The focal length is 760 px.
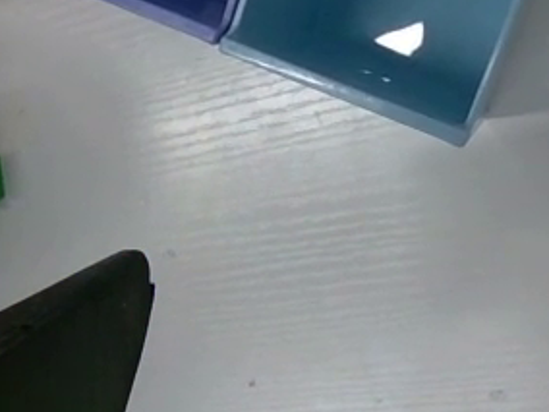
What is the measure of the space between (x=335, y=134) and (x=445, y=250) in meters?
0.060

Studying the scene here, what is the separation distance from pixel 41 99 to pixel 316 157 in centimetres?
11.9

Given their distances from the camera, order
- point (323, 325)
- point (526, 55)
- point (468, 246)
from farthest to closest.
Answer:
point (323, 325), point (468, 246), point (526, 55)

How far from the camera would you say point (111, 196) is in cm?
32.3

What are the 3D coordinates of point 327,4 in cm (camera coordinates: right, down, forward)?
(1.9, -7.3, 27.2)

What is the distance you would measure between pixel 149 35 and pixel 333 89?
12.4 cm

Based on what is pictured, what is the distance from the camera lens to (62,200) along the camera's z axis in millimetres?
331

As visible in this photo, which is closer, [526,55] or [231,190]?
[526,55]

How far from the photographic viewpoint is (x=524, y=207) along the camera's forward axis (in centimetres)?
26.5

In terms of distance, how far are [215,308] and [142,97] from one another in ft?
0.293

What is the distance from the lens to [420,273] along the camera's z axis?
0.284m

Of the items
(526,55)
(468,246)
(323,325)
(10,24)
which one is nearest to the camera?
(526,55)

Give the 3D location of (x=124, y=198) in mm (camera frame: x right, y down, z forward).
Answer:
(-60, -3, 321)

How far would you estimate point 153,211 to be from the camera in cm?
31.7

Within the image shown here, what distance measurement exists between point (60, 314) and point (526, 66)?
0.194 metres

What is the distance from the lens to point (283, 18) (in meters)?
0.243

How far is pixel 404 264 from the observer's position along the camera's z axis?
28.5 cm

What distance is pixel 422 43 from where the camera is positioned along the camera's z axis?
26.5 cm

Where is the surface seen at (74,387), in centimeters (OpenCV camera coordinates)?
(-3.0, 2.8, 12.2)

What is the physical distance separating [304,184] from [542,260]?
0.093 m

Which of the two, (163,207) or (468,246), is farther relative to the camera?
(163,207)

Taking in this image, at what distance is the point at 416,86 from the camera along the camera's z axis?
0.811 ft

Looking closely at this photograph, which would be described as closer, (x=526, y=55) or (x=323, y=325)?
(x=526, y=55)
